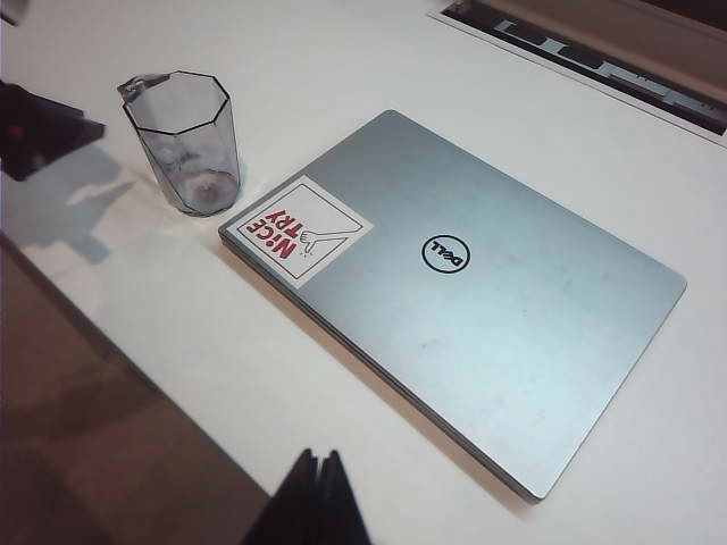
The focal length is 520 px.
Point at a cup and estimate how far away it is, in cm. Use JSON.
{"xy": [187, 141], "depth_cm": 39.8}
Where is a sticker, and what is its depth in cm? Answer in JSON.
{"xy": [298, 231], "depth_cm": 44.2}
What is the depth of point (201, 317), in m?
0.41
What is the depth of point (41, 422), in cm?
113.2
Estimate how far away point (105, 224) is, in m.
0.47
